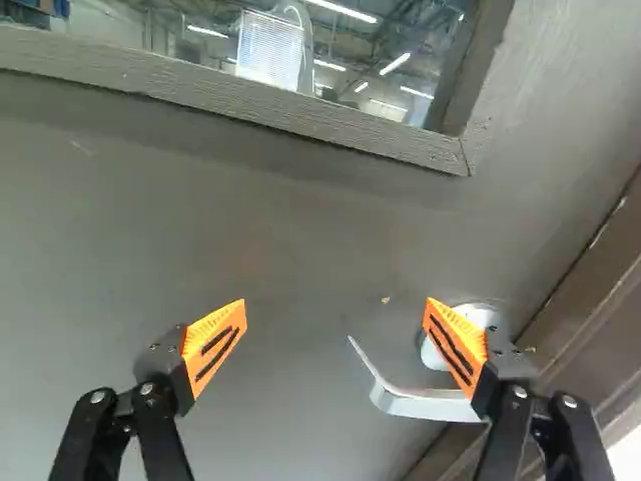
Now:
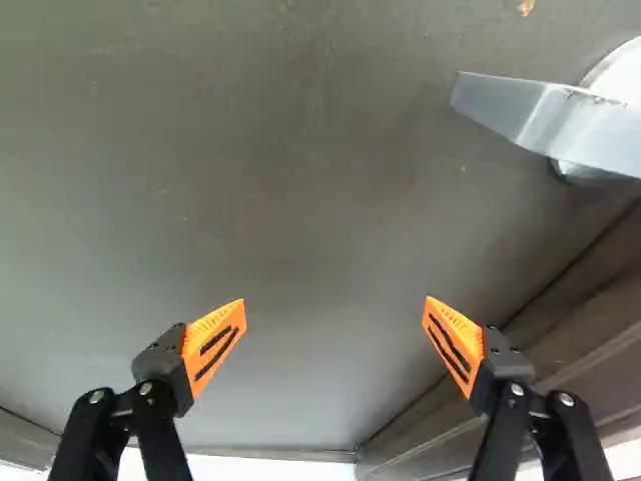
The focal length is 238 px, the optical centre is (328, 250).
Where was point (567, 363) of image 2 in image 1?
[453, 463]
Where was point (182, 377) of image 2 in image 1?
on the gripper
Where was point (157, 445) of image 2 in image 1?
on the gripper
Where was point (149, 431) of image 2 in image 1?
on the gripper
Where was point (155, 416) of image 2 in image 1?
on the gripper
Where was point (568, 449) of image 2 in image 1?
on the gripper
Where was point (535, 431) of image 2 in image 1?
on the gripper
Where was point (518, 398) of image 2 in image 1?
on the gripper
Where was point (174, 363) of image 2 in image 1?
on the gripper
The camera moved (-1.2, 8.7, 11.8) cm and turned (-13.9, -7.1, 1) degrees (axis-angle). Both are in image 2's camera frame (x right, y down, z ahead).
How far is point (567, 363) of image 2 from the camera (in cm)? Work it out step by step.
Match in image 1: (453, 463)
Lens distortion: too large to triangulate
Depth by eye ≈ 19.8 cm
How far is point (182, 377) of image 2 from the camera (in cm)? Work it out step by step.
Match in image 1: it moves with the camera, so can't triangulate
Depth by eye ≈ 11.5 cm
